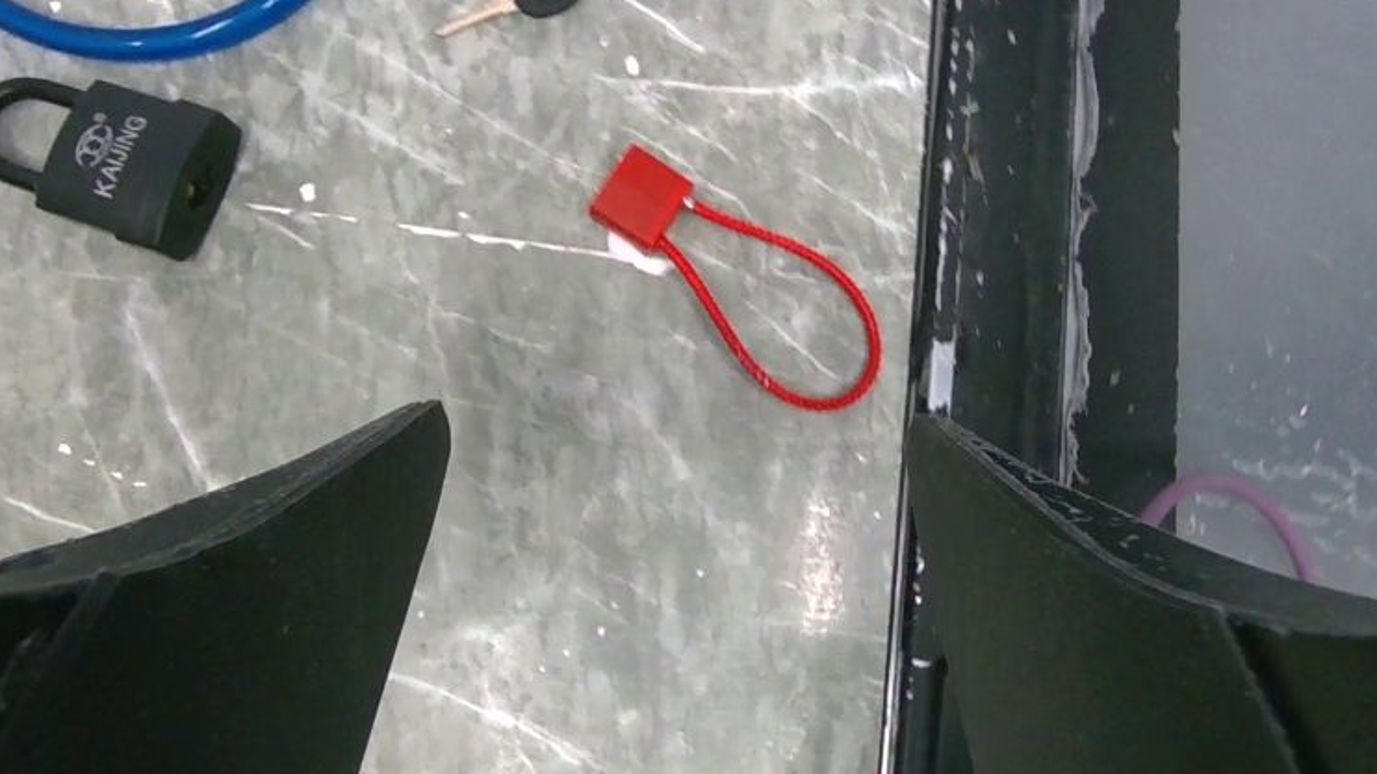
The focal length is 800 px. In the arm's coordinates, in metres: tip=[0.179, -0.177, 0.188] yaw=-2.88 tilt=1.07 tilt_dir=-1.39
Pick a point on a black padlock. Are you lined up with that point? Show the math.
Black padlock: pixel (134, 175)
Going straight down, the gripper lands at: (634, 452)
Offset right in the image ≈ -0.182 m
Offset up in the image ≈ 0.094 m
Image right, in the arm's axes = (cos(yaw), sin(yaw)) = (cos(-2.88), sin(-2.88)) = (-0.966, -0.259)
Image up, in the arm's axes = (-sin(yaw), cos(yaw)) = (0.259, -0.966)
Move = offset right × image right + offset up × image up = -0.182 × (-0.966, -0.259) + 0.094 × (0.259, -0.966) = (0.200, -0.044) m
New position = tip + move = (0.179, -0.177) + (0.200, -0.044) = (0.379, -0.221) m
Length of the move = √(0.200² + (-0.044)²) = 0.205 m
Lined up (within 0.02 m)? 0.205 ≥ 0.02, so no
